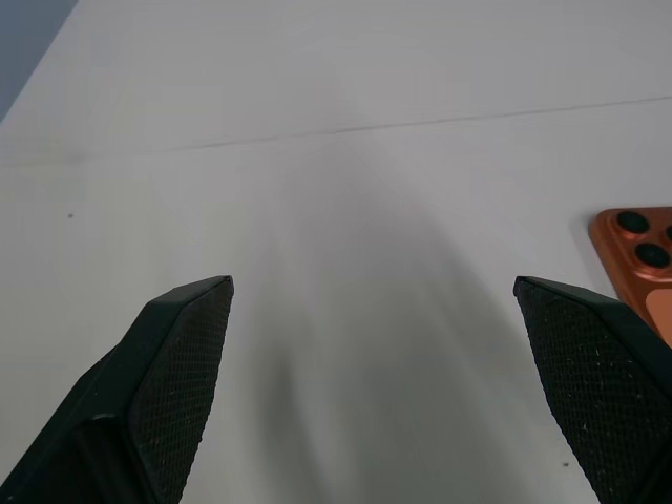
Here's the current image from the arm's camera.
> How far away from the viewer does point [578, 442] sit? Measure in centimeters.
7.6 cm
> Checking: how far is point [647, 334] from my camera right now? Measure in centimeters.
6.6 cm
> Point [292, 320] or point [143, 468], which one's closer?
point [143, 468]
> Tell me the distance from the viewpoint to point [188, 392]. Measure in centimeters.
7.3 cm
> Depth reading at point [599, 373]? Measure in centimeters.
7.0 cm
